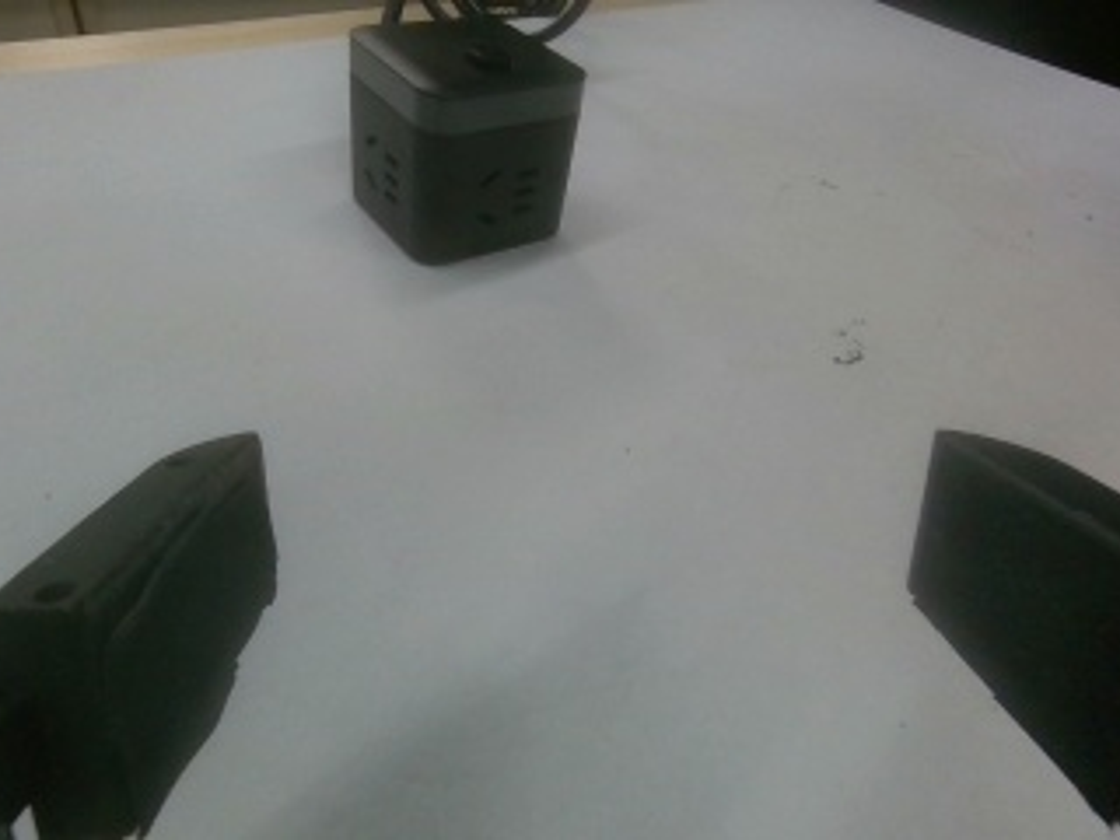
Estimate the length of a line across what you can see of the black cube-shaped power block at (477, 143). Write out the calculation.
Physical size ≈ 7.2 cm
Edge pixels: (355, 143), (572, 143)
Size in the image = 572 − 355 = 217 px
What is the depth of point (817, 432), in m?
0.215
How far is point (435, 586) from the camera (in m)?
0.163
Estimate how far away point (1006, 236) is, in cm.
32.0
